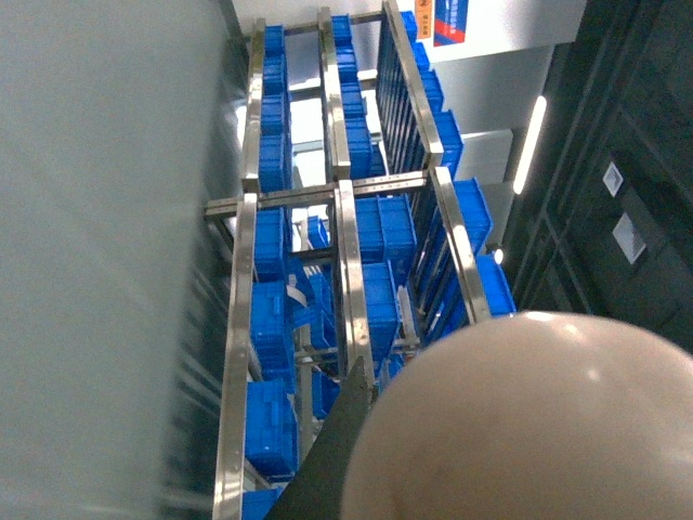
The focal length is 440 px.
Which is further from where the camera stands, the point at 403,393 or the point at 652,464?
the point at 403,393

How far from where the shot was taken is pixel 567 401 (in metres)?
0.070

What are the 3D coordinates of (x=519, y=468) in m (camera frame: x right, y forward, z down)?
(0.024, 0.065, 0.030)

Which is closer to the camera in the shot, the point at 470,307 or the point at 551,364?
the point at 551,364

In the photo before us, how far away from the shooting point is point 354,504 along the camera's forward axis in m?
0.077

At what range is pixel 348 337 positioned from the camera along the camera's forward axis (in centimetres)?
186.5

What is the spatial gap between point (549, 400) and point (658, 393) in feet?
0.054

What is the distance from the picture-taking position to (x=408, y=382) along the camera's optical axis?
0.084m

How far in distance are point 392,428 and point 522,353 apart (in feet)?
0.089

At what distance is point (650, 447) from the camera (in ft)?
0.205

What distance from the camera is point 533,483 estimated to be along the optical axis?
0.064 metres

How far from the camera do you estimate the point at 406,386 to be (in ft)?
0.274

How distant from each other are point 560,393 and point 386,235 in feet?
7.230

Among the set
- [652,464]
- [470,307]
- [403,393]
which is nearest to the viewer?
[652,464]

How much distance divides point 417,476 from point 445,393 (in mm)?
15

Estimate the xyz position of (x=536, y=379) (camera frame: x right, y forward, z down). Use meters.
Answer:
(0.030, 0.073, 0.019)

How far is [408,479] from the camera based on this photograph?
72 mm

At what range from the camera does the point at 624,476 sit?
61mm

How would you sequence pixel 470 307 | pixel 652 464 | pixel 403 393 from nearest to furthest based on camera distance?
pixel 652 464 → pixel 403 393 → pixel 470 307

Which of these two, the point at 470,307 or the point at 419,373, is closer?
the point at 419,373

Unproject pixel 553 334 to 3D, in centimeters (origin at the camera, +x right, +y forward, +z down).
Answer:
(3.6, 7.9, 1.2)
